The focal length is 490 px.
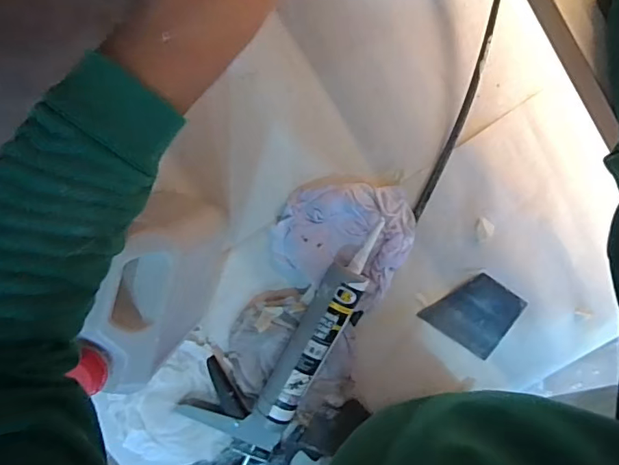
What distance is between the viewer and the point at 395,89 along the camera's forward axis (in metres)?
0.622

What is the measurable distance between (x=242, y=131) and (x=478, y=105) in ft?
0.972

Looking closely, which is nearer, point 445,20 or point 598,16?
point 598,16

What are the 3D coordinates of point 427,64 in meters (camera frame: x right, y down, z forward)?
(0.147, -0.207, 0.613)

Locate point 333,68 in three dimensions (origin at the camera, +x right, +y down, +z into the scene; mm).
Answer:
(31, -203, 622)

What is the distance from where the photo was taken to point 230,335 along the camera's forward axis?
26.07 inches

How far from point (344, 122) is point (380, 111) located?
4.8cm

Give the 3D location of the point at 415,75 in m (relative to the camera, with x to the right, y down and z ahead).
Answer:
(0.132, -0.195, 0.617)

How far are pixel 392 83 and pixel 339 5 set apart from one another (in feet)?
0.365

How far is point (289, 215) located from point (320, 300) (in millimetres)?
116

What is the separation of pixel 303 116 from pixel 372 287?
23.5 centimetres

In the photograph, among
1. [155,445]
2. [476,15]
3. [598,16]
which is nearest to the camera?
[598,16]

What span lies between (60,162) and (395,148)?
0.446 m

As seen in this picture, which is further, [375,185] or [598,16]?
[375,185]

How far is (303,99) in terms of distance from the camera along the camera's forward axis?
0.627 m

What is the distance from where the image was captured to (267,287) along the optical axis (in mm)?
656

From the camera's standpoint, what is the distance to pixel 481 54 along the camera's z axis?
1.888 ft

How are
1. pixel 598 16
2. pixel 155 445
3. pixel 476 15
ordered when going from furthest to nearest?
1. pixel 155 445
2. pixel 476 15
3. pixel 598 16

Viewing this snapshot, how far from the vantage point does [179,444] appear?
700mm

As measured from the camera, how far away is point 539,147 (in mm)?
615

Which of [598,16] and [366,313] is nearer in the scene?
[598,16]

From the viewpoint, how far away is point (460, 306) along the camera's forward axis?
2.129ft

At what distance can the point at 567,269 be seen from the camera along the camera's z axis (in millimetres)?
627
